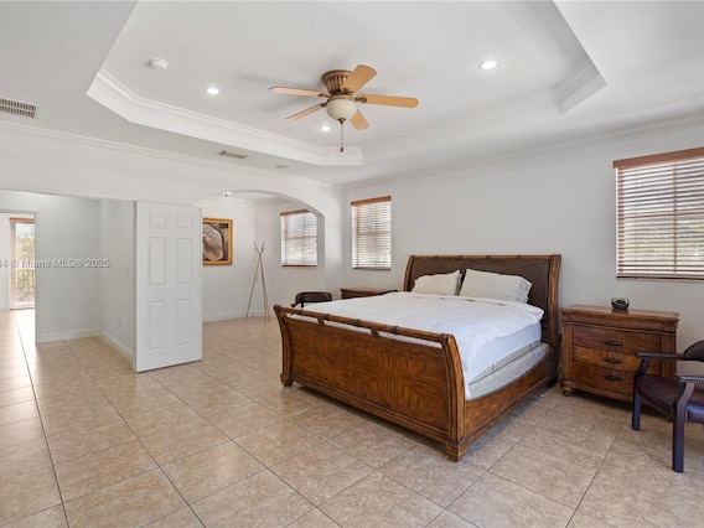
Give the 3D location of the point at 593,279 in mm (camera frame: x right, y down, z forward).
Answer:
(2574, 165, 3941)

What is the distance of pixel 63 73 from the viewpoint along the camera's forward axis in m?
2.50

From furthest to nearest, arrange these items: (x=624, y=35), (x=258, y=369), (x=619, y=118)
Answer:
(x=258, y=369)
(x=619, y=118)
(x=624, y=35)

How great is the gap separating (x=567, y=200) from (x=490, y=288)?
1.28 metres

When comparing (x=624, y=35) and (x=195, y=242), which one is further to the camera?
(x=195, y=242)

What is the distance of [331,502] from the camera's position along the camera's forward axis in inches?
79.0

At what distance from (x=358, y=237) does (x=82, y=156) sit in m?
3.95

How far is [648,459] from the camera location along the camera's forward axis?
2454mm

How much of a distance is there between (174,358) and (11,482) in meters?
2.43

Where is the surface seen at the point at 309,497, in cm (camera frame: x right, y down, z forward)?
(-24, 131, 205)

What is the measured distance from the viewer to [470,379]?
2.55 metres

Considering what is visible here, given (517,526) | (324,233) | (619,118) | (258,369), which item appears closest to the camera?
(517,526)

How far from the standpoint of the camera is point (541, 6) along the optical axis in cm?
215

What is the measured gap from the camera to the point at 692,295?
3.38 m

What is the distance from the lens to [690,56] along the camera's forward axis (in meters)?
2.42

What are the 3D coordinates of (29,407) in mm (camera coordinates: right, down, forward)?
(-2952, 1308, 3299)

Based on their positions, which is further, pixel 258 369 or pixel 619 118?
pixel 258 369

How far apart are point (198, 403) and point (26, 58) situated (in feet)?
9.52

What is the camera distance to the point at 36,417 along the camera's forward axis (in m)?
3.10

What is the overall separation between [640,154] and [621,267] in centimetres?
113

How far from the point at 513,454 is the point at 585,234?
260cm

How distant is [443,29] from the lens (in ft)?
7.73

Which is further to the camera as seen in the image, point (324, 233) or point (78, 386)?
point (324, 233)
